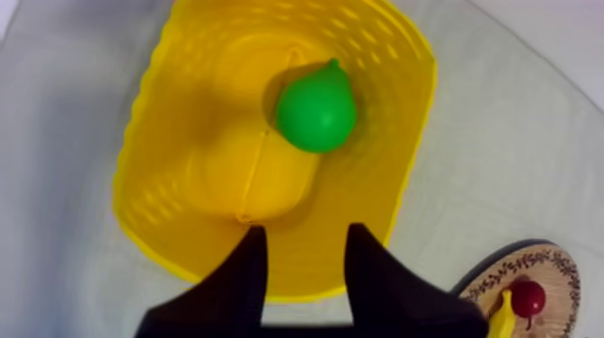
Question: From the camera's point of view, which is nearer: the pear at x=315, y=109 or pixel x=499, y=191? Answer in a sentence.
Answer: The pear at x=315, y=109 is closer to the camera.

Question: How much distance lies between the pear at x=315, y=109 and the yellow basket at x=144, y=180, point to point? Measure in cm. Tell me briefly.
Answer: Best guess: 14.1 cm.

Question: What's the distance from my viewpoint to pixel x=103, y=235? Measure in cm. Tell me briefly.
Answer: Estimated at 31.1 cm.

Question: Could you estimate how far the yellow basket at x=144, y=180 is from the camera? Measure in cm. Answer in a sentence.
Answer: The yellow basket at x=144, y=180 sits about 23.4 cm away.

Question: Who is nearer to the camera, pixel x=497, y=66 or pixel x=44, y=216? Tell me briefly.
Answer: Pixel x=44, y=216, I think.

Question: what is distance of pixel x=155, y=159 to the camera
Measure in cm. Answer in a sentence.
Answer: The depth is 25.1 cm.

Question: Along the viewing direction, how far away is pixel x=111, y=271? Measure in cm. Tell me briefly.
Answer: Somewhere near 31.5 cm.

